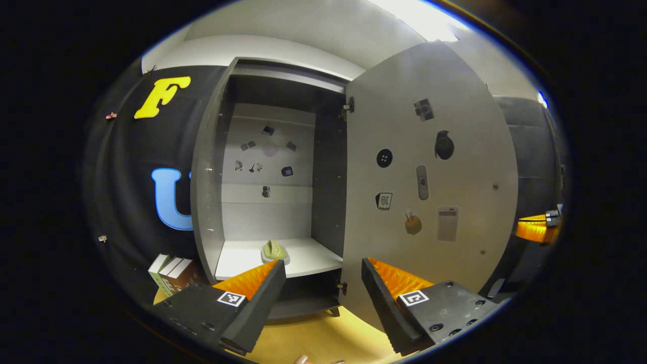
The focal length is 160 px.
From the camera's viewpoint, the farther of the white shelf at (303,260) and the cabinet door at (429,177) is the white shelf.
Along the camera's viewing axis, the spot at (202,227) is 10 inches out.
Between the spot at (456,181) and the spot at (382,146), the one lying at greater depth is the spot at (382,146).
